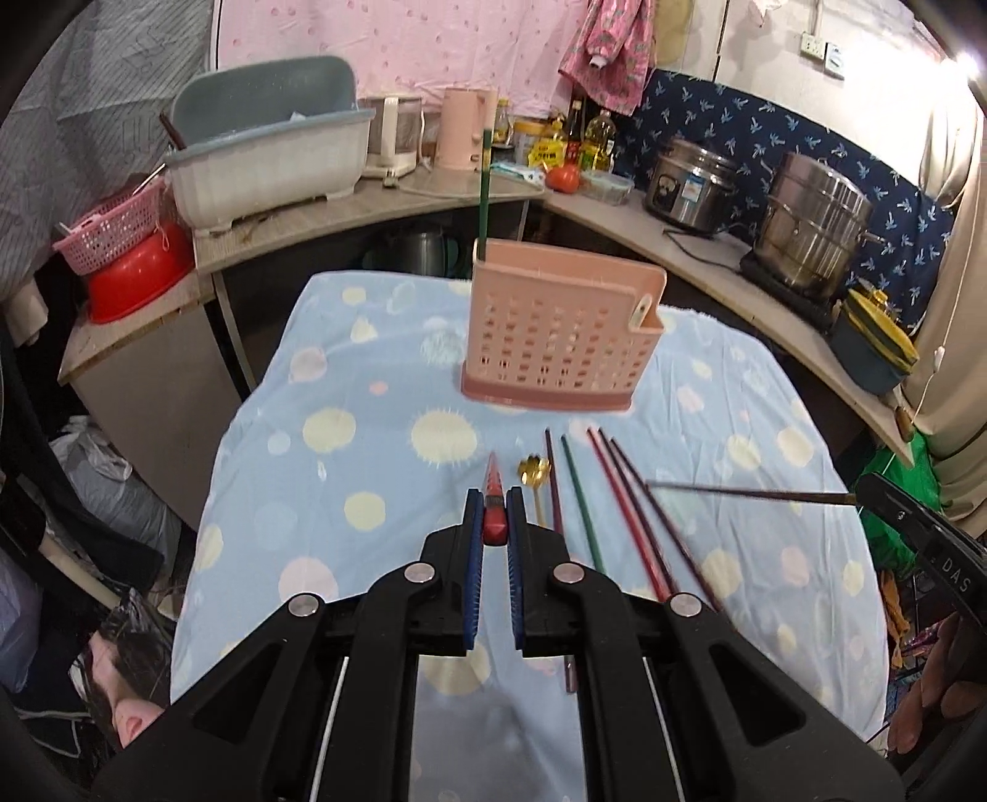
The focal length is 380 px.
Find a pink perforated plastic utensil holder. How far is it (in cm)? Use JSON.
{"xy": [558, 344], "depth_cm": 33.5}
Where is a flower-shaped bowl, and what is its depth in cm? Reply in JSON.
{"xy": [533, 479], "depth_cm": 32.1}
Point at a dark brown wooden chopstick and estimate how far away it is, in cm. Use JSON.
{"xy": [747, 491], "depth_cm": 33.5}
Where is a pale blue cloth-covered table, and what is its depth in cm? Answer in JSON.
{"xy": [345, 469], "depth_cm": 30.4}
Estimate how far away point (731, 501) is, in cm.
32.7
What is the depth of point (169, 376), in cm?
50.9
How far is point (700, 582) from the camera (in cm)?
26.6
